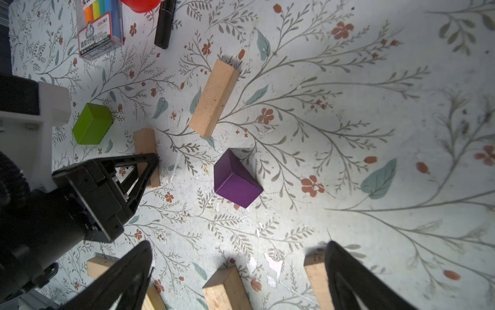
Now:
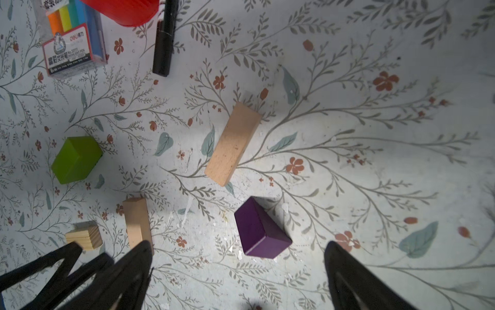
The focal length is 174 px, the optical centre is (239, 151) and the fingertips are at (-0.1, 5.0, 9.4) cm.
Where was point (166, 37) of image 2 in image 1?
[166, 14]
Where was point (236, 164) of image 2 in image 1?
[215, 116]
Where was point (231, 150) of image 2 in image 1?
[210, 102]
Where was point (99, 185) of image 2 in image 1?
[108, 149]
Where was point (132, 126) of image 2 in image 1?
[137, 95]
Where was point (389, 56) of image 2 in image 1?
[345, 8]
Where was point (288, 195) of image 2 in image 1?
[260, 144]
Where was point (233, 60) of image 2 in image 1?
[218, 29]
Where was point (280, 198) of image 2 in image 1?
[253, 147]
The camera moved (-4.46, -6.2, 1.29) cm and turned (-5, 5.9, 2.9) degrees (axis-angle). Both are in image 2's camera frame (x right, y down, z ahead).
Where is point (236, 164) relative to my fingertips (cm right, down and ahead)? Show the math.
Same point in image 1: (215, 116)
Lens distortion: small
Without the rotation = (215, 116) rotated by (5, -5.9, -2.9) degrees = (193, 101)
Shift in y = 101 - 164 = -63 px
Pixels from centre = 101 - 151 = -50 px
Depth = (focal length * move down - pixels from centre * move ahead) / shift = (174 * (-6.2) - (-50) * 1.29) / (-63) = (-1078.8 - (-64.5)) / (-63) = -1014.3 / (-63) = 16.1 cm
Right of the camera = (x - centre x) * depth / focal length = (236 - 239) * 16.1 / 174 = -0.3 cm
Down from the camera = (y - centre y) * depth / focal length = (164 - 151) * 16.1 / 174 = 1.2 cm
From the fingertips = (right, down, depth) - fingertips = (-0.3, 1.2, 16.1) - (-0.1, 5.0, 9.4) = (-0.2, -3.8, 6.7) cm
Would the fingertips close on that exact spot? no
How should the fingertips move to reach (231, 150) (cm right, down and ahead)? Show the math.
Same point in image 1: (210, 102)
Lens distortion: small
Without the rotation = (210, 102) rotated by (5, -5.9, -2.9) degrees = (187, 86)
Shift in y = 86 - 150 = -64 px
Pixels from centre = 86 - 151 = -65 px
Depth = (focal length * move down - pixels from centre * move ahead) / shift = (174 * (-6.2) - (-65) * 1.29) / (-64) = (-1078.8 - (-83.85)) / (-64) = -994.95 / (-64) = 15.5 cm
Right of the camera = (x - centre x) * depth / focal length = (231 - 239) * 15.5 / 174 = -0.7 cm
Down from the camera = (y - centre y) * depth / focal length = (150 - 151) * 15.5 / 174 = -0.1 cm
From the fingertips = (right, down, depth) - fingertips = (-0.7, -0.1, 15.5) - (-0.1, 5.0, 9.4) = (-0.6, -5.1, 6.1) cm
Would the fingertips close on that exact spot? no
